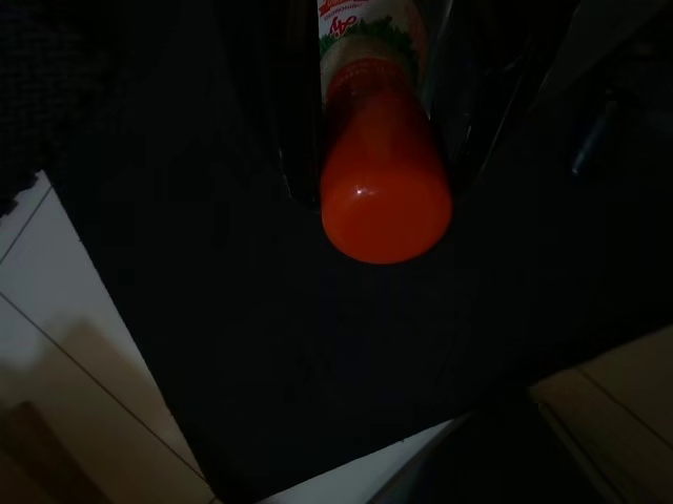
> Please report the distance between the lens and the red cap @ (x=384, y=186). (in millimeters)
About 70 millimeters.
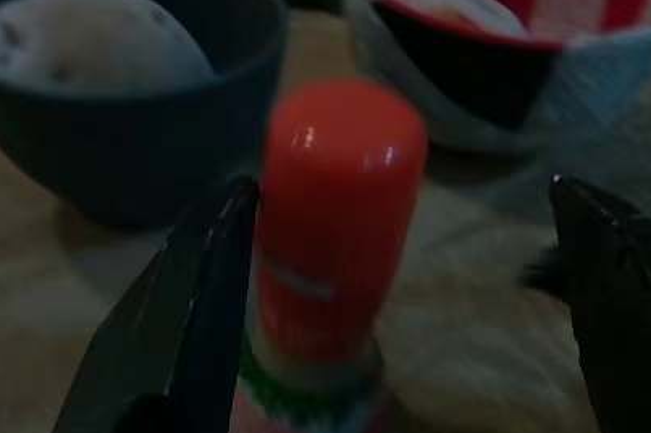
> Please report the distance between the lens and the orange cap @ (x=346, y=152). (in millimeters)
About 105 millimeters.
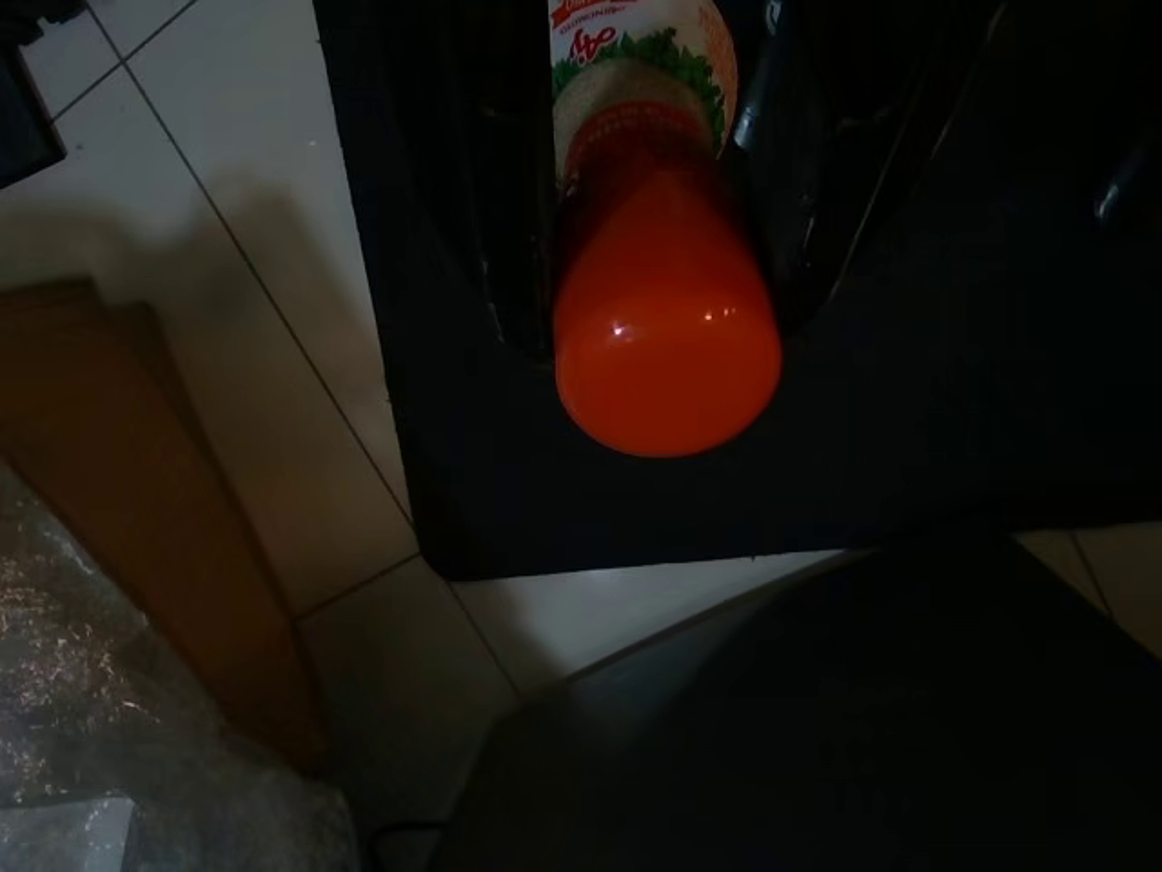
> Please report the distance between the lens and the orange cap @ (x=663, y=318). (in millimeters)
About 69 millimeters.
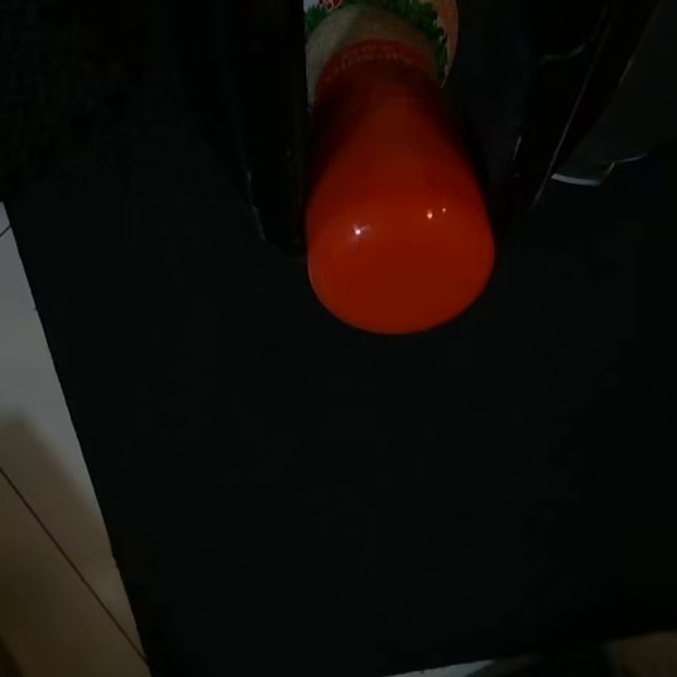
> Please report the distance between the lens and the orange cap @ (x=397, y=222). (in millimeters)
About 70 millimeters.
